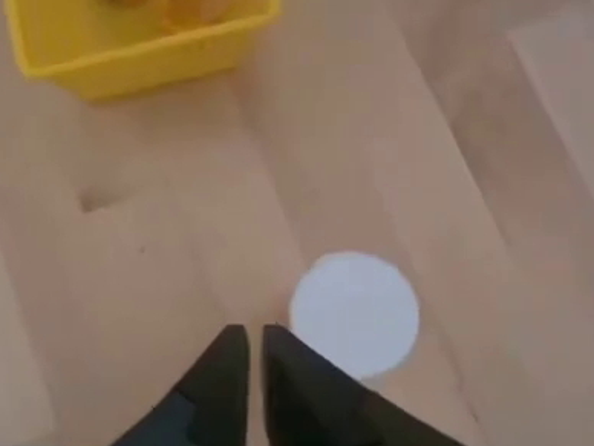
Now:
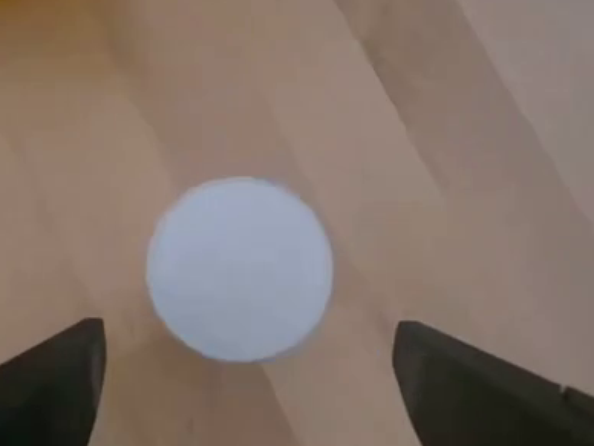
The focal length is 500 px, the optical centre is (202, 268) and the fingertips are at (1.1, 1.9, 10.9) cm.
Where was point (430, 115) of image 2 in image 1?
[505, 188]
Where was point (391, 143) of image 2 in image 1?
[469, 209]
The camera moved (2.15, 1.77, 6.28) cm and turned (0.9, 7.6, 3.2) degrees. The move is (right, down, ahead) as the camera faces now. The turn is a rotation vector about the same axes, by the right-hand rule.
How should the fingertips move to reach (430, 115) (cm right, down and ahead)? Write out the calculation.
Same point in image 1: (505, 188)
Lens distortion: small
Corrected for the turn = (505, 188) rotated by (-0.9, -7.6, -3.2) degrees = (416, 187)
Parallax in y = 187 - 115 = 72 px
Pixels from centre = 187 - 268 = -81 px
Depth = (focal length * move down - pixels from centre * move ahead) / parallax = (500 * 1.77 - (-81) * 6.28) / 72 = (885 - (-508.68)) / 72 = 1393.68 / 72 = 19.4 cm
Right of the camera = (x - centre x) * depth / focal length = (430 - 202) * 19.4 / 500 = 8.8 cm
Down from the camera = (y - centre y) * depth / focal length = (115 - 268) * 19.4 / 500 = -5.9 cm
Offset = (right, down, depth) - fingertips = (8.8, -5.9, 19.4) - (1.1, 1.9, 10.9) = (7.7, -7.8, 8.5) cm
Between the fingers? no
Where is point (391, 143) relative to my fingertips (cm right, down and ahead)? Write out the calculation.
Same point in image 1: (469, 209)
Lens distortion: small
Corrected for the turn = (469, 209) rotated by (-0.9, -7.6, -3.2) degrees = (385, 208)
Parallax in y = 208 - 143 = 65 px
Pixels from centre = 208 - 268 = -60 px
Depth = (focal length * move down - pixels from centre * move ahead) / parallax = (500 * 1.77 - (-60) * 6.28) / 65 = (885 - (-376.8)) / 65 = 1261.8 / 65 = 19.4 cm
Right of the camera = (x - centre x) * depth / focal length = (391 - 202) * 19.4 / 500 = 7.3 cm
Down from the camera = (y - centre y) * depth / focal length = (143 - 268) * 19.4 / 500 = -4.8 cm
Offset = (right, down, depth) - fingertips = (7.3, -4.8, 19.4) - (1.1, 1.9, 10.9) = (6.2, -6.7, 8.5) cm
Between the fingers? no
